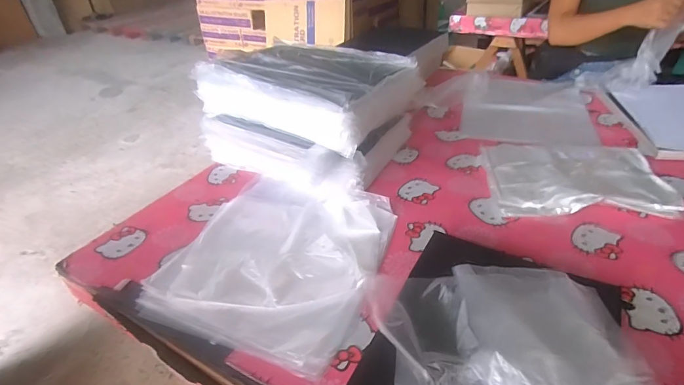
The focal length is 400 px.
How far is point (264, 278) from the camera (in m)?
0.660
